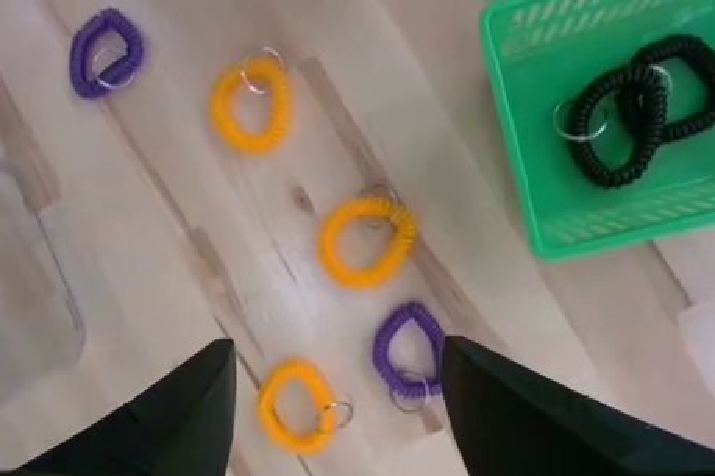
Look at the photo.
distance from camera to the orange coiled spring keychain @ (263, 69): 28.9 cm
fingertip approach offset of the black spring keychain @ (634, 77): 16.2 cm
wrist-cam fingertip alignment to the orange coiled spring keychain @ (263, 69): left 3.2 cm, then up 6.6 cm
the black spring keychain @ (634, 77) left/right of gripper: right
